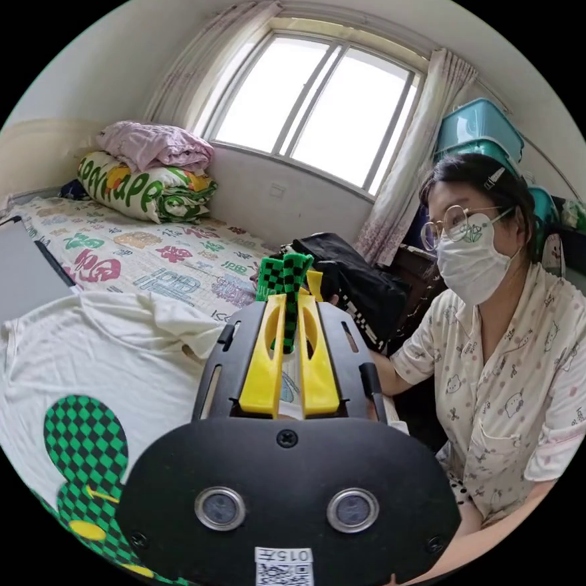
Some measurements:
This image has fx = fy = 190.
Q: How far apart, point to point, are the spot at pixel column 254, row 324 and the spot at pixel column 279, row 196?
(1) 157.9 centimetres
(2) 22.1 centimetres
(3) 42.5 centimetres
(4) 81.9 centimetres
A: (1)
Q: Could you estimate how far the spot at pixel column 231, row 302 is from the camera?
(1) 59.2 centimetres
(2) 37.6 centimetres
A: (1)
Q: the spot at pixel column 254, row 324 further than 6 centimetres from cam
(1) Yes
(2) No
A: (1)
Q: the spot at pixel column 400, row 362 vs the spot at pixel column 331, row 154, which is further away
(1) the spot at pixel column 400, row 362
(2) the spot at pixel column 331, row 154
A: (2)
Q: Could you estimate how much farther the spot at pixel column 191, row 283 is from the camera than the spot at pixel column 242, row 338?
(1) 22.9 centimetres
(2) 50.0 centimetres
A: (2)
